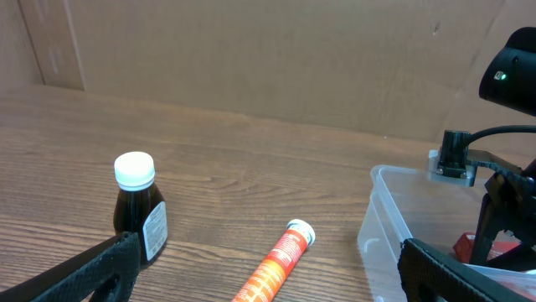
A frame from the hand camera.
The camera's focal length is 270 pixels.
- fingertip centering move for the orange bottle at 261,288 (cm): left: 0.6, then down: 13.1
- lens-to-orange bottle at 261,288 distance (cm): 22.8
